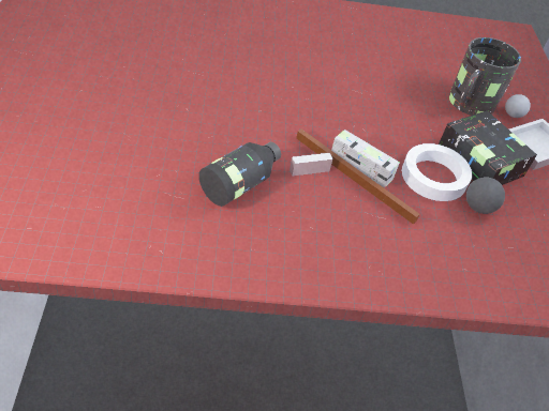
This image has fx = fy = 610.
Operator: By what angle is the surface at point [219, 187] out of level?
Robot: roughly 88°
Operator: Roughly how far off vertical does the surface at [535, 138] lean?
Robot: roughly 90°
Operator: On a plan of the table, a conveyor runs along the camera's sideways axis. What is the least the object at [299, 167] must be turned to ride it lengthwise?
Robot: roughly 17°
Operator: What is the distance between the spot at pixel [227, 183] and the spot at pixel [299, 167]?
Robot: roughly 14 centimeters
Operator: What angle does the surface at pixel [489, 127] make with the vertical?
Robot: roughly 90°
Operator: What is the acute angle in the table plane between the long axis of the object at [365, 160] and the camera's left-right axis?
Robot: roughly 39°
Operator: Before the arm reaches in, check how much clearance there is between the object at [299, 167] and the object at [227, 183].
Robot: roughly 2 centimeters
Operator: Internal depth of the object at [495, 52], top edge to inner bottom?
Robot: roughly 11 centimeters
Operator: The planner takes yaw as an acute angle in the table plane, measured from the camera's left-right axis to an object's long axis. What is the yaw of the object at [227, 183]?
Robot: roughly 45°
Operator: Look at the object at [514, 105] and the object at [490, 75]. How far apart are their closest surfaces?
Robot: roughly 1 centimeter
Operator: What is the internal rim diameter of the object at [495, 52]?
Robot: roughly 9 centimeters
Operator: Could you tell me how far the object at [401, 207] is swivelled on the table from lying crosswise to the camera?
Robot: roughly 44°
